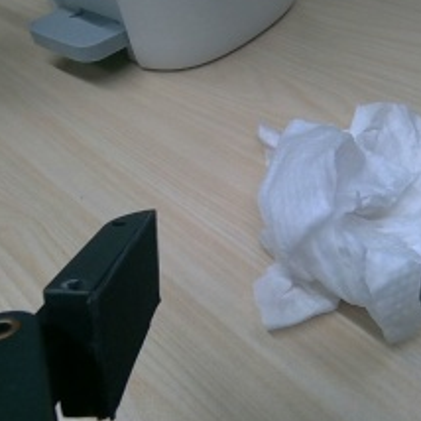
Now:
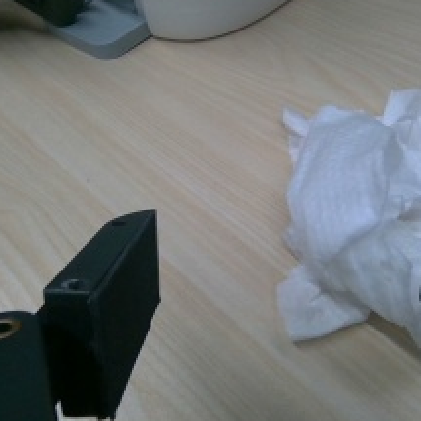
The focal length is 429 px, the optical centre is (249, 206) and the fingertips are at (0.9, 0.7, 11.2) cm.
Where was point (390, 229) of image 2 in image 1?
[347, 220]
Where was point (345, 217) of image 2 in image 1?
[304, 210]
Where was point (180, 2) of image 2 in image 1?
[163, 35]
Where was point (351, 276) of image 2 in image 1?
[314, 264]
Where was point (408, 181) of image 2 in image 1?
[369, 182]
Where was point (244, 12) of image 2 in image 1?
[225, 42]
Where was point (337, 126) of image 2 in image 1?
[302, 136]
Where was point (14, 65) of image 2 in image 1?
[14, 98]
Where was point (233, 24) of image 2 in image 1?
[214, 53]
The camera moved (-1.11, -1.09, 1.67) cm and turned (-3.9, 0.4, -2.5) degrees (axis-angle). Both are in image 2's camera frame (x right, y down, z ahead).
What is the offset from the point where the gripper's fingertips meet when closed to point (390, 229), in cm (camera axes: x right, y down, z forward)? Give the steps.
In image 1: (347, 220)
Lens distortion: small
With the camera's turn undone = (347, 220) rotated by (3.9, -0.4, 2.5) degrees = (344, 195)
Disparity in x = 344 - 390 = -46 px
Pixels from centre = 344 - 249 = 95 px
Depth = (focal length * move right - pixels from centre * move ahead) / disparity = (429 * (-1.11) - 95 * 1.67) / (-46) = (-476.19 - 158.65) / (-46) = -634.84 / (-46) = 13.8 cm
Right of the camera = (x - centre x) * depth / focal length = (390 - 249) * 13.8 / 429 = 4.5 cm
Down from the camera = (y - centre y) * depth / focal length = (229 - 206) * 13.8 / 429 = 0.7 cm
Offset = (right, down, depth) - fingertips = (4.5, 0.7, 13.8) - (0.9, 0.7, 11.2) = (3.6, 0.0, 2.6) cm
If I closed now, would that point be between the fingertips? no
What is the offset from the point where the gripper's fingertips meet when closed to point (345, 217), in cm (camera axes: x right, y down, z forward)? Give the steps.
In image 1: (304, 210)
Lens distortion: small
With the camera's turn undone = (304, 210) rotated by (3.9, -0.4, 2.5) degrees = (301, 183)
Disparity in x = 301 - 345 = -44 px
Pixels from centre = 301 - 249 = 52 px
Depth = (focal length * move right - pixels from centre * move ahead) / disparity = (429 * (-1.11) - 52 * 1.67) / (-44) = (-476.19 - 86.84) / (-44) = -563.03 / (-44) = 12.8 cm
Right of the camera = (x - centre x) * depth / focal length = (345 - 249) * 12.8 / 429 = 2.9 cm
Down from the camera = (y - centre y) * depth / focal length = (217 - 206) * 12.8 / 429 = 0.3 cm
Offset = (right, down, depth) - fingertips = (2.9, 0.3, 12.8) - (0.9, 0.7, 11.2) = (2.0, -0.4, 1.6) cm
If I closed now, would that point be between the fingertips? no
